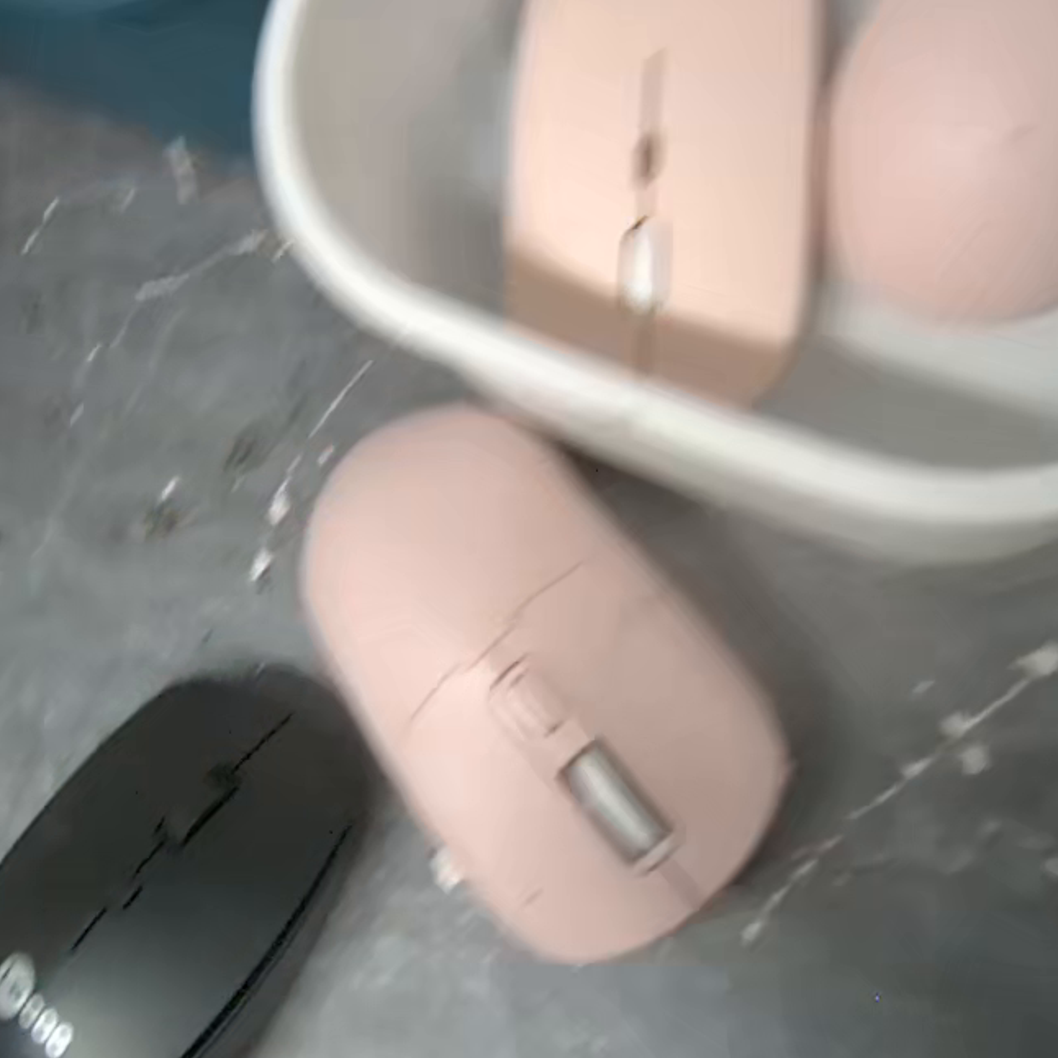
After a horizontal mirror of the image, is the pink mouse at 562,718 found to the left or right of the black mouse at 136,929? Left
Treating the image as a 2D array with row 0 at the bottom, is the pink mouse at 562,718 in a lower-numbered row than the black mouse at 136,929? No
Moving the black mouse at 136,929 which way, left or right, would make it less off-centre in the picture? Right
